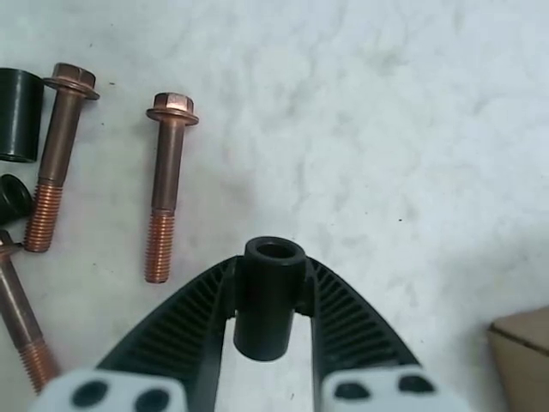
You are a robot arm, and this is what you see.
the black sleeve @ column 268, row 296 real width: 2 cm
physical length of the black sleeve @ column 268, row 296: 4 cm
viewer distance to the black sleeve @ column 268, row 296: 12 cm
